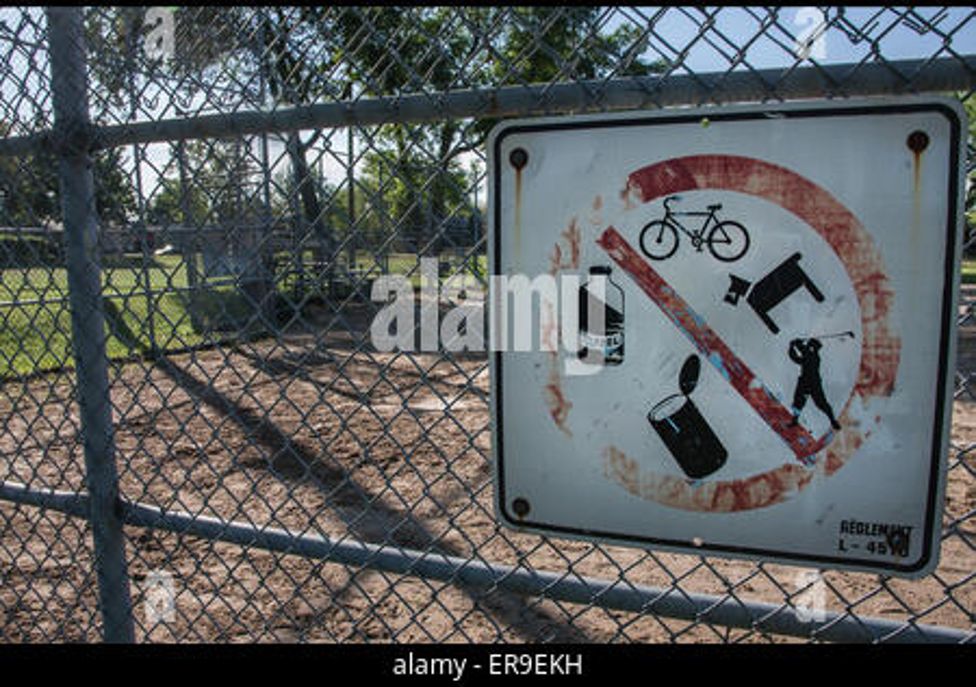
For my lab report, what is the width of the red diagonal bar in mm? No need to be exact. Answer in JSON.
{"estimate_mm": 30}
Work out how long the red diagonal bar is. [mm] No need to be exact. Answer in JSON.
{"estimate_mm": 365}
Give me the longest visible dimension of the bicycle pictogram near (705, 237). [mm] No need to be exact. Answer in JSON.
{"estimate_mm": 126}
